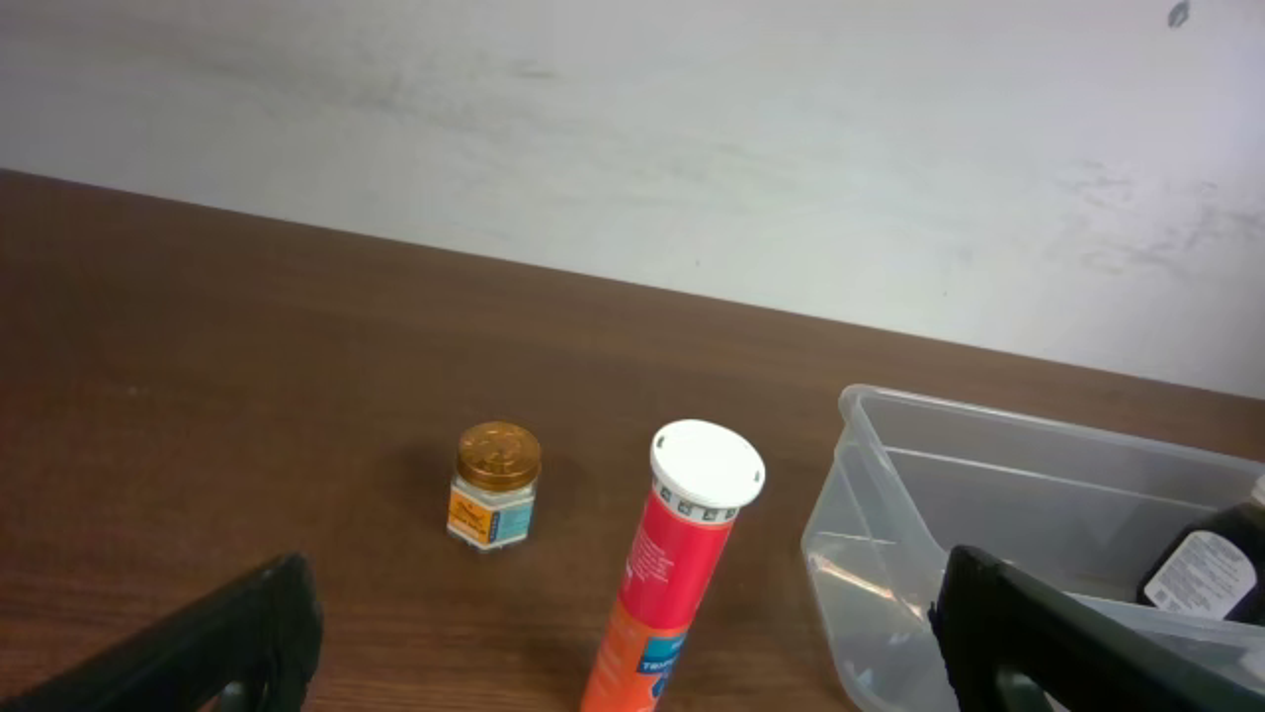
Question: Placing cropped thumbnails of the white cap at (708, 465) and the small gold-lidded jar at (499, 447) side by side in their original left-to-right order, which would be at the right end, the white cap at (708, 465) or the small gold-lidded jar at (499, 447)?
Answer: The white cap.

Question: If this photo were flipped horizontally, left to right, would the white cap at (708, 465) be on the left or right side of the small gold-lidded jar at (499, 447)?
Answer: Left.

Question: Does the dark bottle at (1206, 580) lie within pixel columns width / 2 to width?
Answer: Yes.

